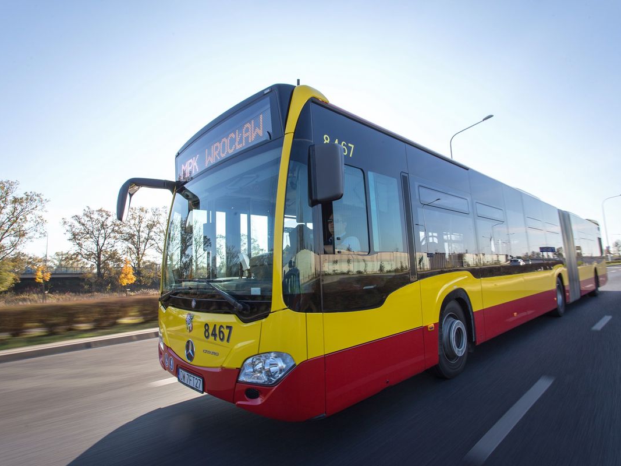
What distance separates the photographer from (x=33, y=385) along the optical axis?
4.93 metres

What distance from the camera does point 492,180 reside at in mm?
6553

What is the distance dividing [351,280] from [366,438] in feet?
4.52

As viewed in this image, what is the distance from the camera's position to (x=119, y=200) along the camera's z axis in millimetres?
3649

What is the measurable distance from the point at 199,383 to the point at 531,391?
3.66 m

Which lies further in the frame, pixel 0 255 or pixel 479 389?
pixel 0 255

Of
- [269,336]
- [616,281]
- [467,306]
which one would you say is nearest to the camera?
[269,336]

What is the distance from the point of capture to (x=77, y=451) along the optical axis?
9.72 feet

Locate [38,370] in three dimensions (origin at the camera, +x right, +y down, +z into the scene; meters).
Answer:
(-4.56, 2.31, 5.70)

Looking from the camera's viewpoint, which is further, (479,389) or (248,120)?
(479,389)

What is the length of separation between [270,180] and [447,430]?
2733mm

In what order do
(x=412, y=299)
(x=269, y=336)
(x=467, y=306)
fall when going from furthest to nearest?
(x=467, y=306) > (x=412, y=299) > (x=269, y=336)

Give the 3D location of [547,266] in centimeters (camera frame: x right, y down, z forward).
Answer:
(567, 80, 813)

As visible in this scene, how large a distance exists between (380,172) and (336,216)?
1056 mm

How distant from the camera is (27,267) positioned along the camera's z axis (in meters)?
34.8

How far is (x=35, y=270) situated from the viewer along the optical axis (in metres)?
36.7

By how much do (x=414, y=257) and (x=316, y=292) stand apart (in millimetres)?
1694

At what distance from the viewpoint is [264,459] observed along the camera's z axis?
268cm

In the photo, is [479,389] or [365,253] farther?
[479,389]

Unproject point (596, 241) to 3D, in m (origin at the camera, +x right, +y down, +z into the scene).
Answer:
(11.55, 0.34, 13.76)

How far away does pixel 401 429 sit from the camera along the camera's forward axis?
312 centimetres

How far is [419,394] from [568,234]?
953 centimetres

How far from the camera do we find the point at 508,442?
285 cm
